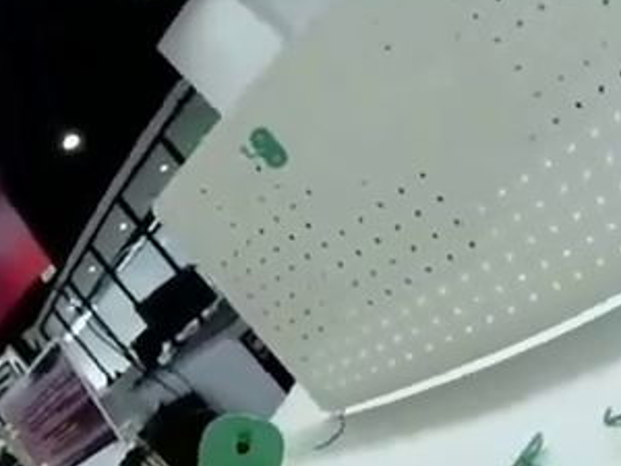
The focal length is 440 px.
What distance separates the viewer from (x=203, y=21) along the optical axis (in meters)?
2.671

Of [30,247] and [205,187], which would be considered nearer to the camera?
[205,187]

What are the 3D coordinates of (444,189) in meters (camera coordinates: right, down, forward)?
(0.120, -0.041, 0.380)

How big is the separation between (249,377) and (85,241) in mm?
3777

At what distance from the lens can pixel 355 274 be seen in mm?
455

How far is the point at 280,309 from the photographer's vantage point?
0.517 m

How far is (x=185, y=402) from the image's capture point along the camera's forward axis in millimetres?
2443

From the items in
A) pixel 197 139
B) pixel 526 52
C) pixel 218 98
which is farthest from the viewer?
pixel 197 139

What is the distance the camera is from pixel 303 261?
47.4cm

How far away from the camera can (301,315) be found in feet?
1.664

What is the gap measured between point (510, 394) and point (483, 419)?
0.035 m

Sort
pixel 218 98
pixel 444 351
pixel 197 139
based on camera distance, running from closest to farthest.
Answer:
pixel 444 351
pixel 218 98
pixel 197 139

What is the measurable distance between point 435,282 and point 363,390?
0.183 metres

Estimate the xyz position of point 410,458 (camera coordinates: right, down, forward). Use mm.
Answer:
(105, 213, 378)

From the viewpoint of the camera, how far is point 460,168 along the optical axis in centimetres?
36.6

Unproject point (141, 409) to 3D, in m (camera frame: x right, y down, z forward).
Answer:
(-1.200, 1.267, 2.806)

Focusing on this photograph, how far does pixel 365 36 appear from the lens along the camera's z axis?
34.9 cm

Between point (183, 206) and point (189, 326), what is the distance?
8.659 ft

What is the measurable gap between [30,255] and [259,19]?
95.57 inches

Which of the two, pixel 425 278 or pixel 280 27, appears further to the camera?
pixel 280 27

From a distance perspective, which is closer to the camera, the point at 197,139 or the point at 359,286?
the point at 359,286

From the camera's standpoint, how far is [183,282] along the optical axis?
3.055m

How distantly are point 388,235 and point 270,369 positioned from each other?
1.999 m
